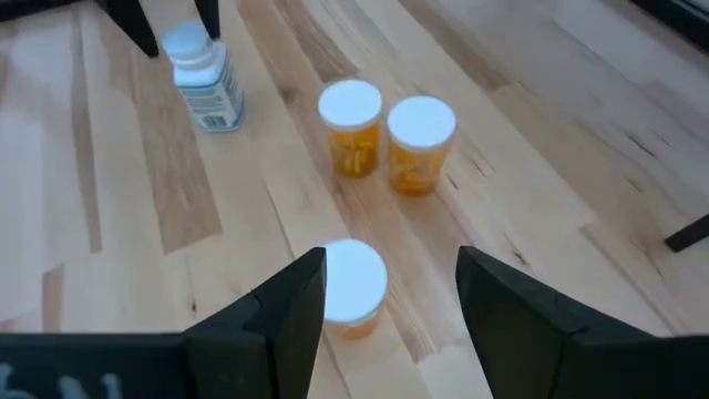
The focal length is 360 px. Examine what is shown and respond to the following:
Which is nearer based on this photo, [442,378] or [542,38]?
[442,378]

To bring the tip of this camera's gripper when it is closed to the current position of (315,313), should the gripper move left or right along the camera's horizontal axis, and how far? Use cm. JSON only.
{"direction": "left", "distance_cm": 2.1}

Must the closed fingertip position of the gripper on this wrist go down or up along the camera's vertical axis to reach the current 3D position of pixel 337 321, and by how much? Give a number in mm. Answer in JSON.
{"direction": "down", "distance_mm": 41}

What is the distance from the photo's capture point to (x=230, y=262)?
26.8 centimetres

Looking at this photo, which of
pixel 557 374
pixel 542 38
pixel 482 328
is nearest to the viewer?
pixel 557 374

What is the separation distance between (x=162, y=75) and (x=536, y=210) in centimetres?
38.5

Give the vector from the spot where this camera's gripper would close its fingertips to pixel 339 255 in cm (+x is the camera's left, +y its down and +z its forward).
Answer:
(2.1, 1.0, 8.7)

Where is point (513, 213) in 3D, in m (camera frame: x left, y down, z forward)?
(-0.118, 0.008, 0.277)

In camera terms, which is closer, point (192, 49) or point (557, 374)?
point (557, 374)

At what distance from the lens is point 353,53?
15.01 inches

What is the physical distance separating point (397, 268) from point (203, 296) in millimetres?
139

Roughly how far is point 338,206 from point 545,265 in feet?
0.518

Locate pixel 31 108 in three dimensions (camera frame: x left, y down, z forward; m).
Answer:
(0.333, -0.096, 0.363)

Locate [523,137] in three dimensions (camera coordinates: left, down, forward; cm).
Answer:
(-14.2, -5.6, 31.3)

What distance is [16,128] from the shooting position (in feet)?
1.147

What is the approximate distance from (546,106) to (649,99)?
95 mm

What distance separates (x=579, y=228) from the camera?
0.268 meters

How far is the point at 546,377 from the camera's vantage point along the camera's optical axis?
0.063 metres

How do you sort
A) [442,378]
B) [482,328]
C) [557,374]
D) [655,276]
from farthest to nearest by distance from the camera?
[655,276], [442,378], [482,328], [557,374]

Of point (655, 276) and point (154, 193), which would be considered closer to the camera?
point (655, 276)

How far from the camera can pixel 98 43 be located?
0.413 meters

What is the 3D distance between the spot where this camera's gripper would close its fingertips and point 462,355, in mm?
153

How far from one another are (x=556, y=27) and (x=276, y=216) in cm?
35.7

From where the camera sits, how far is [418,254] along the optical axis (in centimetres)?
26.5

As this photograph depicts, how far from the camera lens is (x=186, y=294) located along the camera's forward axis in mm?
257

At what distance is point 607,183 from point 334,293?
0.795 ft

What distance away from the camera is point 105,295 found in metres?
0.260
